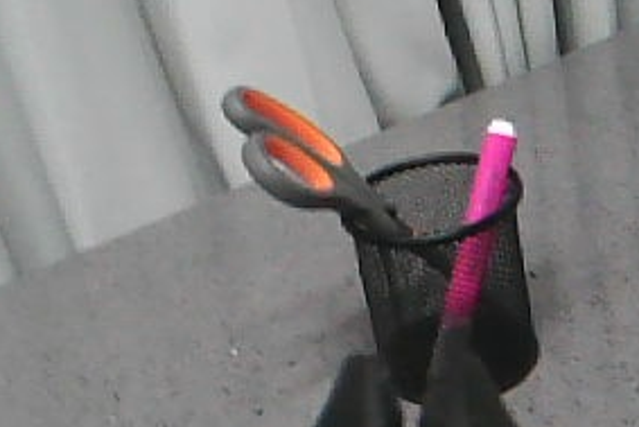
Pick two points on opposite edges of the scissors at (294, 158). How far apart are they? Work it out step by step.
Real span: about 9.1 cm
Edges: (228, 92), (365, 230)
Span in the image = sqrt((365 - 228)^2 + (230 - 92)^2) = 194 px
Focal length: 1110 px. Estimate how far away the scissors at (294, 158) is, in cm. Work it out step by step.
Distance from the camera = focal length * real span / span in the image = 1110 * 9.1 / 194 = 52.1 cm
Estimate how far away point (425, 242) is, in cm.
50.6
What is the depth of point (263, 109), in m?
0.520
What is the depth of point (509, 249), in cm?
52.8
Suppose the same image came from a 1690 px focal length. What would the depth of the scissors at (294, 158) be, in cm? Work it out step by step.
Distance from the camera = focal length * real span / span in the image = 1690 * 9.1 / 194 = 79.3 cm
